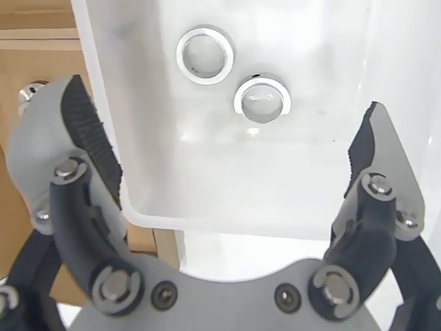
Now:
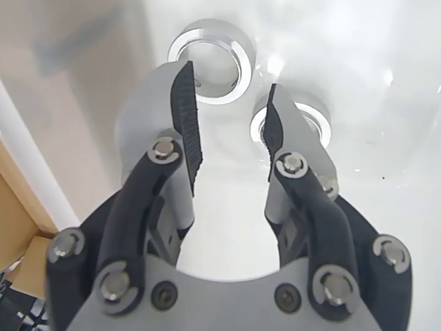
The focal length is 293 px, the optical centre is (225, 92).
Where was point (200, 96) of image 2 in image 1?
[197, 78]
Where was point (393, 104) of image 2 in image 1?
[331, 78]
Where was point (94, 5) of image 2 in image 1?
[134, 9]
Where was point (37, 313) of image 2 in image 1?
out of view
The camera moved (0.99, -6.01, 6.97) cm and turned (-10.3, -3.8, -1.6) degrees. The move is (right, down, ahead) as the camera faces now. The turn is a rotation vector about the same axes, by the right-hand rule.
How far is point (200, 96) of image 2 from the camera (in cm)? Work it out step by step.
Same point in image 1: (197, 78)
Lens distortion: small
With the camera's turn undone = (197, 78) rotated by (10.3, 3.8, 1.6) degrees = (217, 24)
Shift in y = 24 − 96 = -72 px
Pixels from centre = 24 − 92 = -68 px
Depth = (focal length × move down − pixels from centre × move ahead) / shift = (293 × (-6.01) − (-68) × 6.97) / (-72) = (-1760.93 − (-473.96)) / (-72) = -1286.97 / (-72) = 17.9 cm
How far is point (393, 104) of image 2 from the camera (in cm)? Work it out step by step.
Same point in image 1: (331, 78)
Lens distortion: small
With the camera's turn undone = (331, 78) rotated by (10.3, 3.8, 1.6) degrees = (358, 26)
Shift in y = 26 − 104 = -78 px
Pixels from centre = 26 − 92 = -66 px
Depth = (focal length × move down − pixels from centre × move ahead) / shift = (293 × (-6.01) − (-66) × 6.97) / (-78) = (-1760.93 − (-460.02)) / (-78) = -1300.91 / (-78) = 16.7 cm
